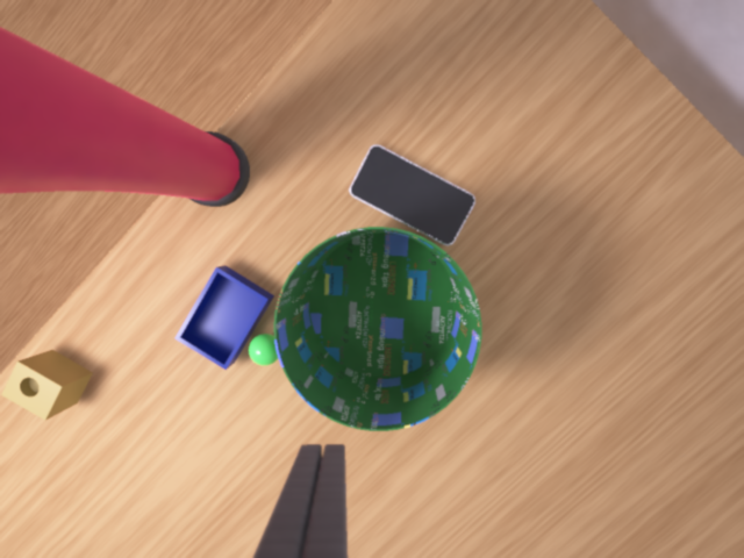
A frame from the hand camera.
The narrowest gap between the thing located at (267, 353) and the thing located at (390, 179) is 20.1 cm.
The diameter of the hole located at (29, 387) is 2.5 cm.
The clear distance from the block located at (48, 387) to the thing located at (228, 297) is 14.2 cm.
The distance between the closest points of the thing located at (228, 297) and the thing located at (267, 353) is 0.8 cm.
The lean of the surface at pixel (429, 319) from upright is 90 deg.
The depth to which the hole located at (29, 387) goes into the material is 1.4 cm.
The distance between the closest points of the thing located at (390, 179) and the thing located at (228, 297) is 16.1 cm.
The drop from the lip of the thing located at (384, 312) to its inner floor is 14.6 cm.
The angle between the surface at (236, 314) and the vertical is 90 deg.
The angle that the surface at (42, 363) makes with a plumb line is 0 deg.
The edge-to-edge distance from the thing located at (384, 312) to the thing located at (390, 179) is 1.0 cm.
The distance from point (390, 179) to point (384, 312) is 16.4 cm.
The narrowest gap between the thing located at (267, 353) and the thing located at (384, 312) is 4.2 cm.
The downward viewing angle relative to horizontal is 83 deg.
